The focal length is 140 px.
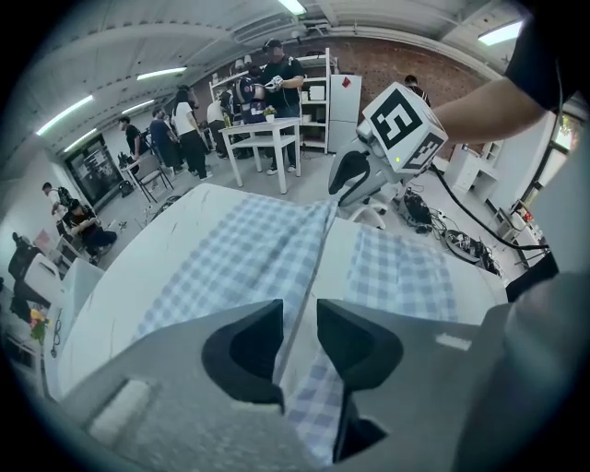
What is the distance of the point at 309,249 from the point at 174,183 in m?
3.528

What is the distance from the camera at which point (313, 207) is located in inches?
8.76

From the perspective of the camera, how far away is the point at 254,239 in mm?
184

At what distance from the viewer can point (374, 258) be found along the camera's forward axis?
0.507 feet

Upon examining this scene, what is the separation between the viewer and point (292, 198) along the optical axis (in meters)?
1.559

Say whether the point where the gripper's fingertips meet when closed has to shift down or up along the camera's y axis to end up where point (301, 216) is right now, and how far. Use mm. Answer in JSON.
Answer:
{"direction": "up", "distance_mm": 76}

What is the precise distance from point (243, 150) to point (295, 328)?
3333mm

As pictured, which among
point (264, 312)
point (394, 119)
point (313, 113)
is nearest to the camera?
point (264, 312)

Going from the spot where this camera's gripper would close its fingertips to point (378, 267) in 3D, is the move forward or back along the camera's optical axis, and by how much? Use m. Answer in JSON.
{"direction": "forward", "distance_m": 0.036}

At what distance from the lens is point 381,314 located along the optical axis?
0.204 ft

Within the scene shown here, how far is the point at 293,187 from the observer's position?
5.634 ft

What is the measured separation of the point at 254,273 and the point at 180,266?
0.383 feet

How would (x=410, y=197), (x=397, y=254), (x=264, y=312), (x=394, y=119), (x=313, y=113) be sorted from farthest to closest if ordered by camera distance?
(x=313, y=113), (x=410, y=197), (x=397, y=254), (x=394, y=119), (x=264, y=312)

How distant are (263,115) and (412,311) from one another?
1.675 metres

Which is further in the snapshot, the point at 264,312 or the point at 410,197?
the point at 410,197

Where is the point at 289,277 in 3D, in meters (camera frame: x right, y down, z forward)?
(-0.009, 0.050, 0.146)

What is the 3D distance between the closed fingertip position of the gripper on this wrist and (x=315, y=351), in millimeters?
53

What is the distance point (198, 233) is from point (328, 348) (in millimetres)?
234

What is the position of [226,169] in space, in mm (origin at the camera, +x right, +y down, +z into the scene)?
(-1384, -1194, 2383)

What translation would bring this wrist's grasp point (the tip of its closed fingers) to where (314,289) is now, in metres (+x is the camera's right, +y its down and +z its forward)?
(0.009, 0.007, 0.025)

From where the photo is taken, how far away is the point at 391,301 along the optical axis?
0.389 feet

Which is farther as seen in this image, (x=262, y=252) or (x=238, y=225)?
(x=238, y=225)

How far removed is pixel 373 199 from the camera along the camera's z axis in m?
1.259

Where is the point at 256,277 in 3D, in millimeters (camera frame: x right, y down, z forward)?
(-46, 52, 147)

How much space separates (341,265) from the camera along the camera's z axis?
0.151 metres

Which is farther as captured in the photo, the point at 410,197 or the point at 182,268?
the point at 410,197

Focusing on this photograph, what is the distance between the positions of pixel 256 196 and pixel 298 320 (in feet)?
0.711
